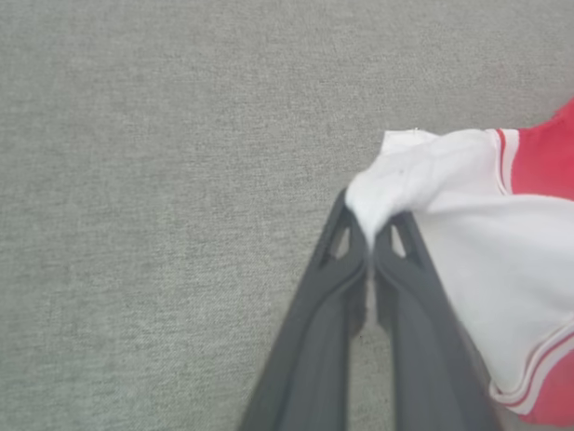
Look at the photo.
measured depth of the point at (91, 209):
0.236 meters.
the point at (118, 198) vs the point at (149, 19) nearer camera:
The point at (118, 198).
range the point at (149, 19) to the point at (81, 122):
0.089 meters.
